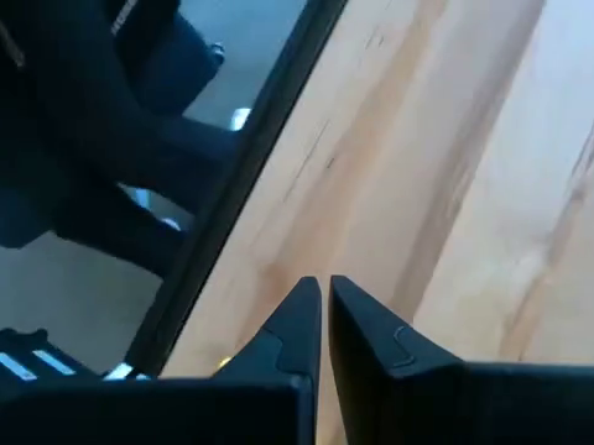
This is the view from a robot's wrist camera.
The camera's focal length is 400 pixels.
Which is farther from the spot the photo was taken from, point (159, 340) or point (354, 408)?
point (159, 340)
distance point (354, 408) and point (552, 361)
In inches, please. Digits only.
4.9
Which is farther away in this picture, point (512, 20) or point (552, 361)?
point (512, 20)
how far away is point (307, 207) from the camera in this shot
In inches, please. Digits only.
7.8
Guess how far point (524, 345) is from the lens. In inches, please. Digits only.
6.4
